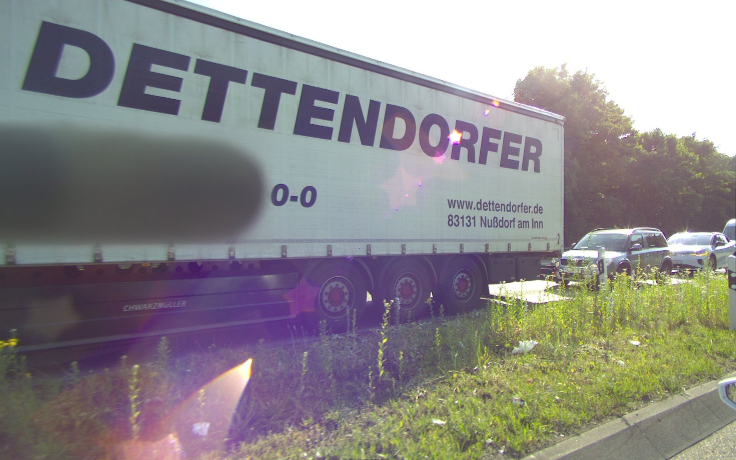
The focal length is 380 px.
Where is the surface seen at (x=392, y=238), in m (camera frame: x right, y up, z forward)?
(0.35, -0.08, 5.97)

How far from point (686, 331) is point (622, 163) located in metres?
41.6

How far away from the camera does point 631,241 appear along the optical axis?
1015 cm

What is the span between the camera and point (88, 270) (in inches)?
209

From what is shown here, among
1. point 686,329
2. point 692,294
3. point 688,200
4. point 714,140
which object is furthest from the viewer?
point 714,140

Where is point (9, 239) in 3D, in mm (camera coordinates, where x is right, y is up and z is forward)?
(-3360, -63, 3510)

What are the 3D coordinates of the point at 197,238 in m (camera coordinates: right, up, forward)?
(-2.03, -0.06, 4.40)

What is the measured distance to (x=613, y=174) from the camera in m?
38.9

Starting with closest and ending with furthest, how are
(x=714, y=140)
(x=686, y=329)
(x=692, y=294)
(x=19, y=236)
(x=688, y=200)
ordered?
(x=19, y=236) → (x=686, y=329) → (x=692, y=294) → (x=688, y=200) → (x=714, y=140)

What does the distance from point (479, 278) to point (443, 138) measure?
257 centimetres

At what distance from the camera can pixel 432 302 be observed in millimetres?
7275

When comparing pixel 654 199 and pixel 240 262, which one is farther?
pixel 654 199

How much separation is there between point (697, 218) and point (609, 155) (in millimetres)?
37592

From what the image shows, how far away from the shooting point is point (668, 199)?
1630 inches

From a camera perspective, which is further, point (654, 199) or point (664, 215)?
point (664, 215)

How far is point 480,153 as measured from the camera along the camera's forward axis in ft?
23.6

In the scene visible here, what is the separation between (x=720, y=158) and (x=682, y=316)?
5968 cm

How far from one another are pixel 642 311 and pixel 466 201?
3122 mm

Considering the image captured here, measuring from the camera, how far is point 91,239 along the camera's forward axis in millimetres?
3836

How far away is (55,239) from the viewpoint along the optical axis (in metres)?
3.70

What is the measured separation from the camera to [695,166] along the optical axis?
48238 millimetres

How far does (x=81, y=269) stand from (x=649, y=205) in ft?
148
